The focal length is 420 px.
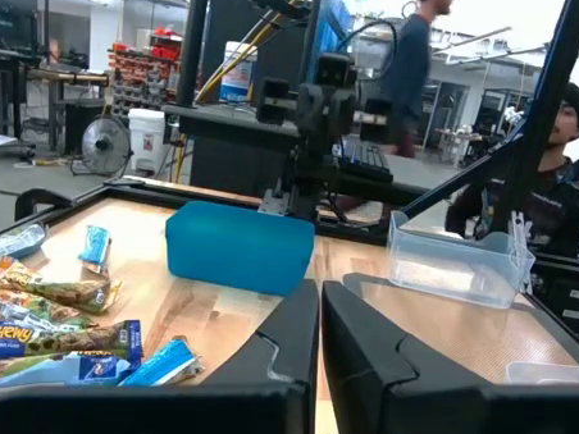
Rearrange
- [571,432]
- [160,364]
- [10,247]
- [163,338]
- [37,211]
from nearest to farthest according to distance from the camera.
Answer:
[571,432] → [160,364] → [163,338] → [10,247] → [37,211]

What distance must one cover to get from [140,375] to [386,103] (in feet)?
1.507

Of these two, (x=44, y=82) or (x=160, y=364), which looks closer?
(x=160, y=364)

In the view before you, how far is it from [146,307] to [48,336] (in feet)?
0.404

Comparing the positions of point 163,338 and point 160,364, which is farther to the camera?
point 163,338

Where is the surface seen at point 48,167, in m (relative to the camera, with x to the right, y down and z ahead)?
(-2.147, -0.443, 3.630)

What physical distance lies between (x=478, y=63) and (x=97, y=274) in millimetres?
4326

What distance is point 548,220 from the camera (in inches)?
40.21

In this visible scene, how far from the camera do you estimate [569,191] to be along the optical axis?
1029 mm

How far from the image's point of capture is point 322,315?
0.301 ft

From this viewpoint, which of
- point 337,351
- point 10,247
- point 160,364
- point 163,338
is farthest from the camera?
point 10,247

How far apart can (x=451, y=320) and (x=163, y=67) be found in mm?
3586

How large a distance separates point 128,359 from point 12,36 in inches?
157.99

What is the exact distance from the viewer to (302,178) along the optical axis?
74.9 centimetres

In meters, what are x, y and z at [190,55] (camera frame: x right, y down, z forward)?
(-0.252, -0.409, 1.053)

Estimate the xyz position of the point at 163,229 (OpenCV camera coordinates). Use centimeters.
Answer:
(-21.4, 2.2, 69.8)

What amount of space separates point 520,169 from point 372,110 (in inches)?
17.31

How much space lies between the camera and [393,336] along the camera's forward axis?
2.91 inches

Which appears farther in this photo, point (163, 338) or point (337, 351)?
point (163, 338)

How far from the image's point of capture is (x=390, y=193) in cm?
166.8

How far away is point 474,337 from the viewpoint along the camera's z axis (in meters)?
0.531

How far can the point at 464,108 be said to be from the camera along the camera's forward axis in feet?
13.530

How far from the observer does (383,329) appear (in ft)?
0.251
